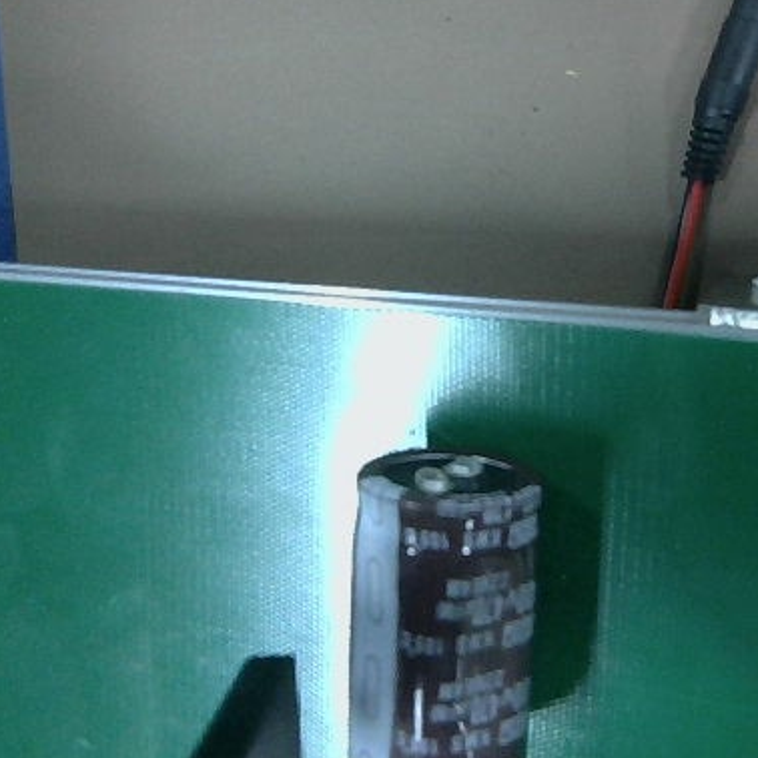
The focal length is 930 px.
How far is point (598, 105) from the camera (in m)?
0.220
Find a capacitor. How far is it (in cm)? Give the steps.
Pixel: (446, 534)
Edges: (351, 624), (531, 634)
Apparent size = √((531 − 351)² + (634 − 624)²) = 180 px
True size ≈ 3.0 cm
Distance from the camera = focal length × true size ÷ apparent size = 930 × 3.0 ÷ 180 = 15.5 cm
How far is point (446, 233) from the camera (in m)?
0.234
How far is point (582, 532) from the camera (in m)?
0.161
